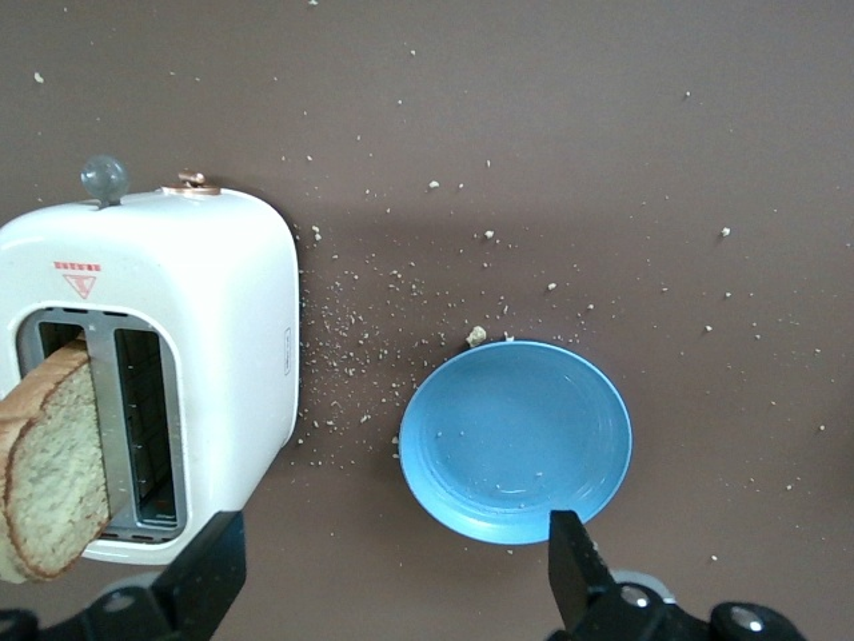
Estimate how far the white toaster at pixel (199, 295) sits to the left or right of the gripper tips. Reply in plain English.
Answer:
Centering the tool tip on the white toaster at pixel (199, 295) calls for a sideways translation of 112 millimeters left.
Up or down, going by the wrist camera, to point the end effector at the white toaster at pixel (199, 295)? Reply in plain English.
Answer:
In the gripper's camera frame, the direction toward the white toaster at pixel (199, 295) is up.
